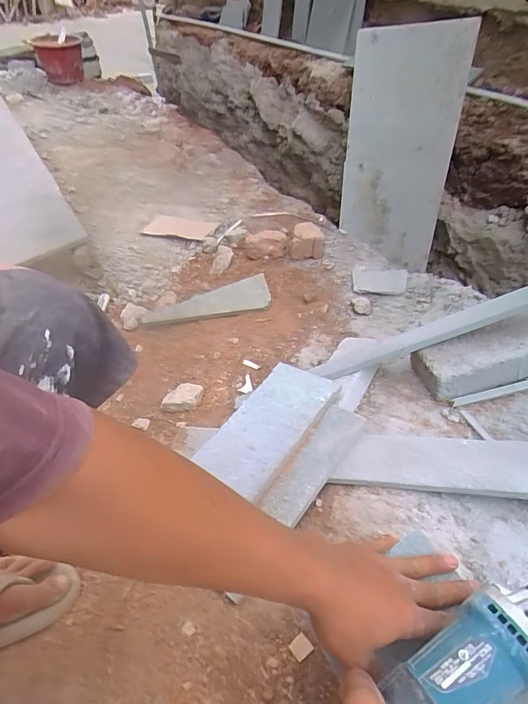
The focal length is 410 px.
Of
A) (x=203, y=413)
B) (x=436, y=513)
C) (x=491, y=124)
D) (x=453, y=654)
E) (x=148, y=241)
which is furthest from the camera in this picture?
(x=491, y=124)

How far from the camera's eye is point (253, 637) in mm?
450

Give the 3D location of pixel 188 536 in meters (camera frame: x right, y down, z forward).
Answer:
(-0.047, 0.116, 0.259)

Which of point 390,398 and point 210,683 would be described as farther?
point 390,398

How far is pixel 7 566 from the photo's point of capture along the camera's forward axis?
544 mm

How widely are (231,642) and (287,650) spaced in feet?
0.20

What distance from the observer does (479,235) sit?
1.47 meters

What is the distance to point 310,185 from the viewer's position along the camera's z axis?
2182mm

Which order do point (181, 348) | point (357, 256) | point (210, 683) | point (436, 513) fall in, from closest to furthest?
point (210, 683) < point (436, 513) < point (181, 348) < point (357, 256)

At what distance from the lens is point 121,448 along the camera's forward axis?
0.24 m

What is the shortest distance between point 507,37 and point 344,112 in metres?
0.63

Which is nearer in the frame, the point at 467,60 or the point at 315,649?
the point at 315,649

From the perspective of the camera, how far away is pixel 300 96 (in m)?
2.04

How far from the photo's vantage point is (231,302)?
0.97 metres

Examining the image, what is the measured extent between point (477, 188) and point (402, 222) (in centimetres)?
29.0

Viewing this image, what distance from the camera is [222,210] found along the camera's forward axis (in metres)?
1.32

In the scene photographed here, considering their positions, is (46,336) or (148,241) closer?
(46,336)

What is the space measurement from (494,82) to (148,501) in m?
1.88

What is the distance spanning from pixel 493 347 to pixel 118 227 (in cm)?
108.9

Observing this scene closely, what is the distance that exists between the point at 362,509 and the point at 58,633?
40.0cm

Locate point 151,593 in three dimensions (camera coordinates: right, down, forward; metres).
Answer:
(-0.142, 0.304, 0.519)

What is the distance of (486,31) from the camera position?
4.793 ft

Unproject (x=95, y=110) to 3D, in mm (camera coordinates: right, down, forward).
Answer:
(-900, -1291, 2206)
